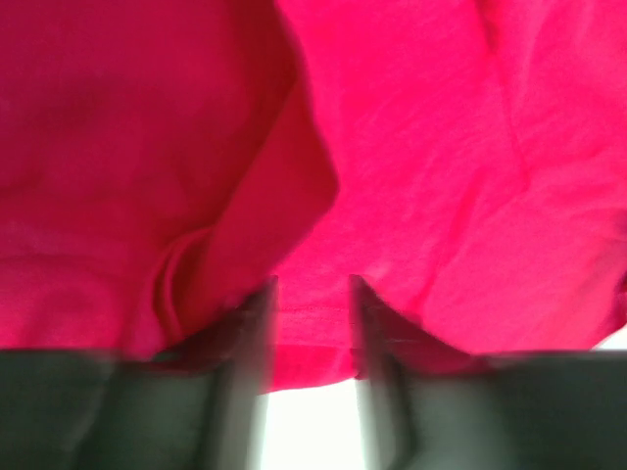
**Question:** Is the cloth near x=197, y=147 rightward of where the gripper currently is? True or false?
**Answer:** false

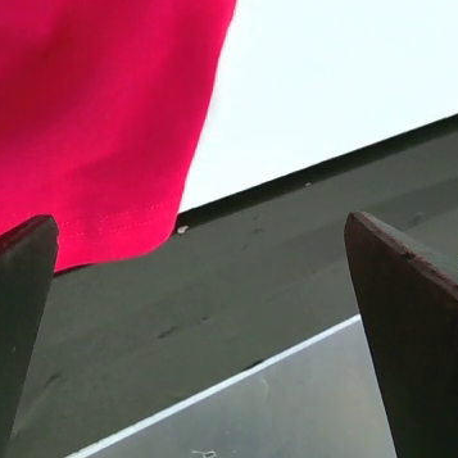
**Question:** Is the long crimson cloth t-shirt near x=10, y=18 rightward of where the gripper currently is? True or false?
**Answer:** false

